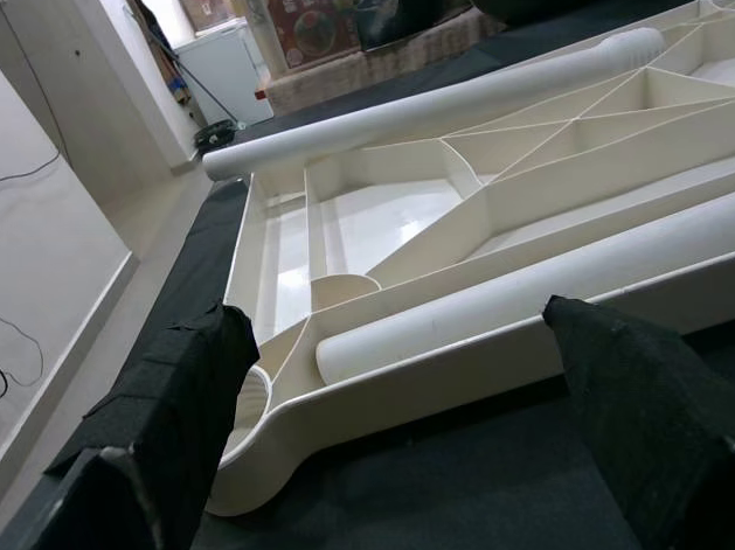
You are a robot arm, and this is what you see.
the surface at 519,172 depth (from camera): 10.8 inches
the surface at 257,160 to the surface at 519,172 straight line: 9.1 inches
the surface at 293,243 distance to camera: 14.3 inches
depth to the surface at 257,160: 16.2 inches
